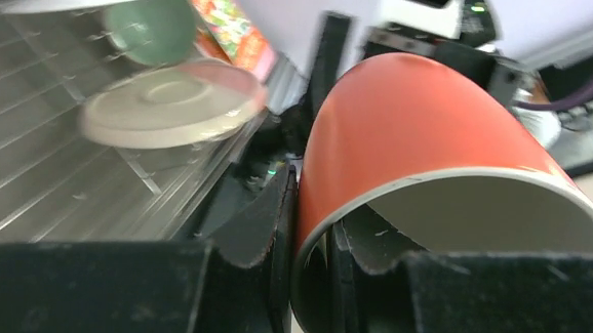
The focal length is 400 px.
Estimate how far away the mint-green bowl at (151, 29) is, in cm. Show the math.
Real span ≈ 12.0 cm
Edges: (110, 40), (196, 24)
Span in the image = sqrt((196 - 110)^2 + (40 - 24)^2) = 87 px
Distance from the camera = focal length * real span / span in the image = 400 * 12.0 / 87 = 55.2 cm
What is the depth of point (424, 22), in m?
0.288
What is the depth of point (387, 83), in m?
0.126
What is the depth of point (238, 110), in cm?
41.4
